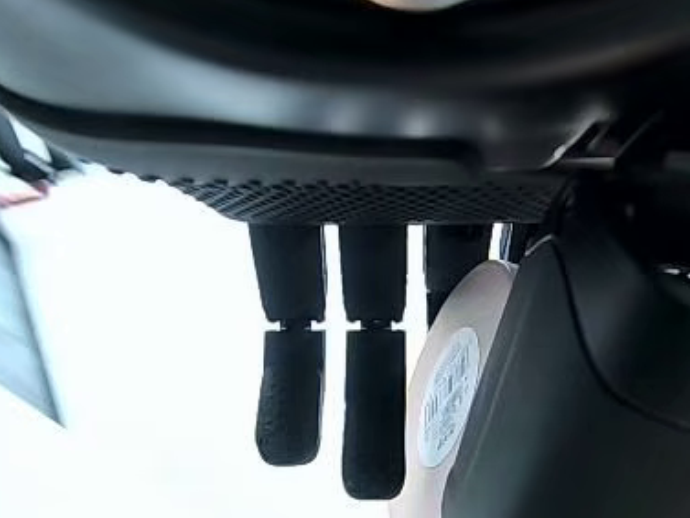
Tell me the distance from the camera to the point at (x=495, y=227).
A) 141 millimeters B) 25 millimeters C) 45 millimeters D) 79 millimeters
A
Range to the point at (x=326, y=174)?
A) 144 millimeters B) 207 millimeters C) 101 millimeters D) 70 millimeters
D
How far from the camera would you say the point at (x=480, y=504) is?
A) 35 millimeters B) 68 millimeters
B
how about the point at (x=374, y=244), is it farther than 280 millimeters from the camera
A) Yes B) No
B
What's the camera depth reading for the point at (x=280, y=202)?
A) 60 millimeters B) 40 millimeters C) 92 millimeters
C
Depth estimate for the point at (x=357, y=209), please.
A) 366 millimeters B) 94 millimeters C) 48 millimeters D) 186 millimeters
B
